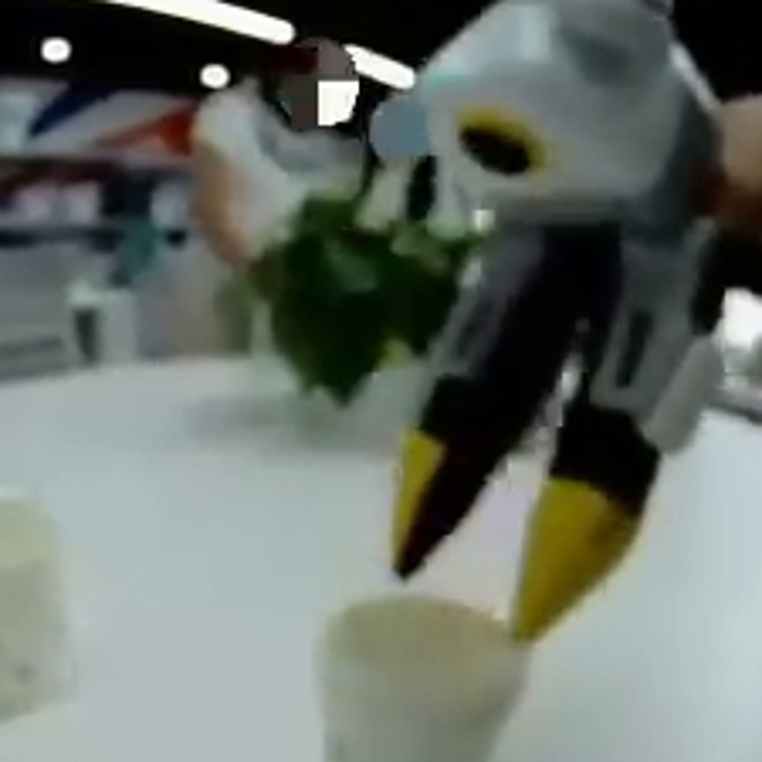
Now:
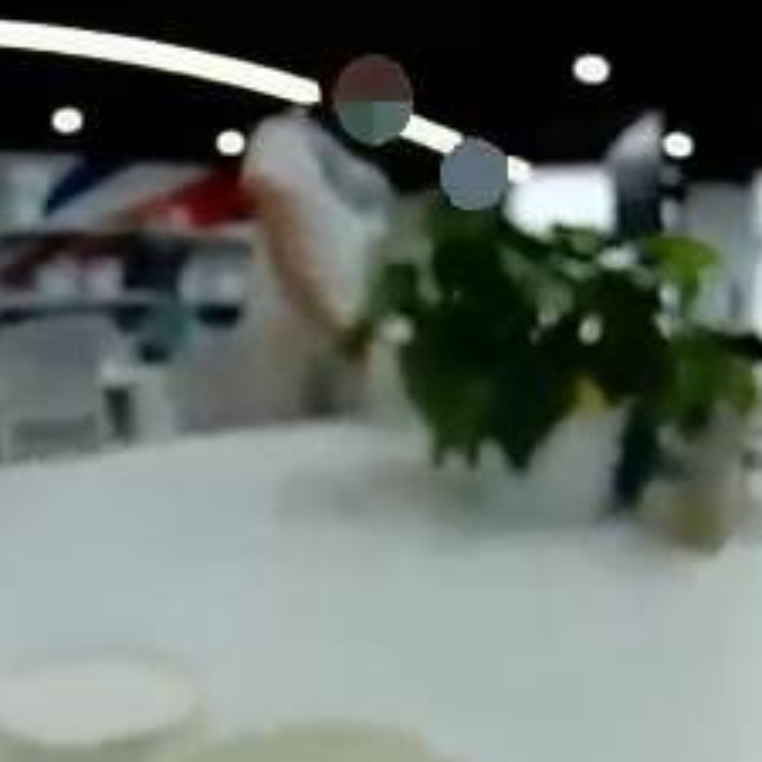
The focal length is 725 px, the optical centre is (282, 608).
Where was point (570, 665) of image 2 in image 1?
[302, 528]
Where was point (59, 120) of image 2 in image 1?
[47, 49]
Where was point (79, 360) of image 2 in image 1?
[51, 284]
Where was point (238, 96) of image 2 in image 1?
[220, 36]
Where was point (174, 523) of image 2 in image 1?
[90, 435]
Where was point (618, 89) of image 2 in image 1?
hidden
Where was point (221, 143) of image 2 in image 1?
[204, 76]
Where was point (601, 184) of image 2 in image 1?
hidden
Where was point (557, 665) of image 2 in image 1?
[293, 527]
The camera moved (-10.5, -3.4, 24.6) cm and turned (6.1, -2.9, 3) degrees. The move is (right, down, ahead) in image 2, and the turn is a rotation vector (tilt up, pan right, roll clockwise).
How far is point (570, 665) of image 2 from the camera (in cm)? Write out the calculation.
Match in image 1: (302, 528)
Lens distortion: too large to triangulate
Depth ≈ 35.7 cm
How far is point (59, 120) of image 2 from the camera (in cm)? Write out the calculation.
Match in image 1: (47, 49)
Lens distortion: too large to triangulate
Depth ≈ 428.2 cm
